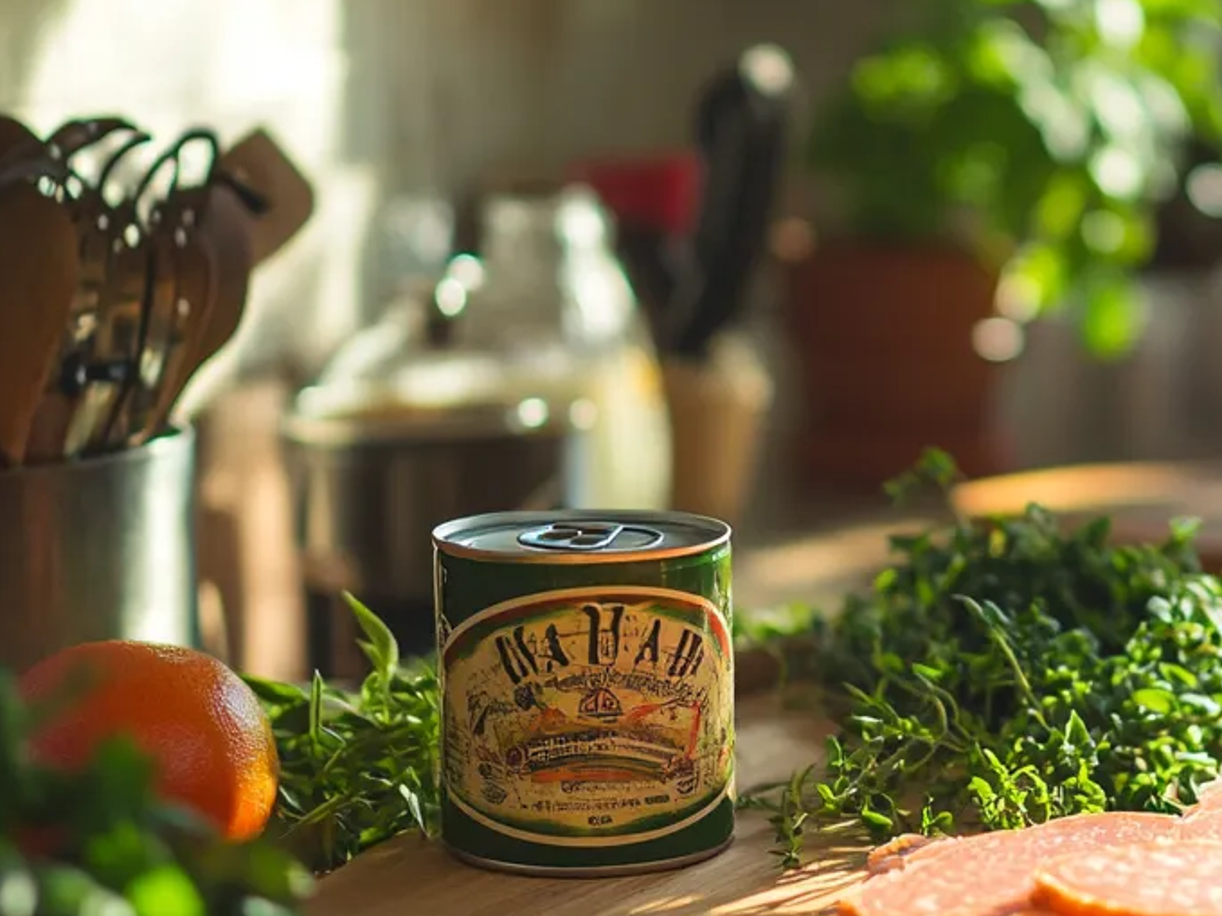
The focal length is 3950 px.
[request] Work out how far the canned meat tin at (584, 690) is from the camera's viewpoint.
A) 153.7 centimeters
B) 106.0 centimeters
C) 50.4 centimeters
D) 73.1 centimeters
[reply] B
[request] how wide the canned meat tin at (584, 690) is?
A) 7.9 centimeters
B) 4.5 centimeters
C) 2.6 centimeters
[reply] A
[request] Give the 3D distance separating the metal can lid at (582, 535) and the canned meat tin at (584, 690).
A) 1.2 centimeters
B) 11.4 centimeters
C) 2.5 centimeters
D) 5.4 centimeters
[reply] D
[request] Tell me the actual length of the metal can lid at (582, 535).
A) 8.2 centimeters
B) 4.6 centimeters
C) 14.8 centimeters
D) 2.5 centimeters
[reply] A
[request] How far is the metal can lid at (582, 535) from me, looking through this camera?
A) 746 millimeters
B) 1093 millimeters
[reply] B
